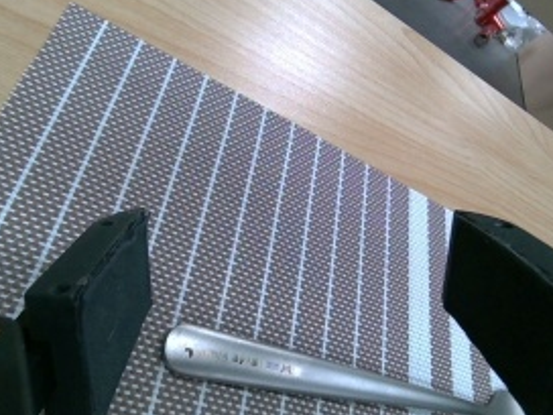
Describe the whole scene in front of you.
A woven, striped placemat in brownish grey and white lies on a light wooden surface, with a shiny metal utensil resting on it near the bottom. Two black gripper fingers reach in from the left and right. In the top right corner, some red and clear items are visible beyond the edge of the wooden surface.

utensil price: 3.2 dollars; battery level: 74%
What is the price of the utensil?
3.2 dollars

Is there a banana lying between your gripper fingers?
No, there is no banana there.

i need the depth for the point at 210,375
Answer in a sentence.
It's roughly 12.1 centimetres from the lens.

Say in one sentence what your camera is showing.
The picture shows a metal utensil on a striped woven mat on a wooden surface, seen between two black gripper fingers.

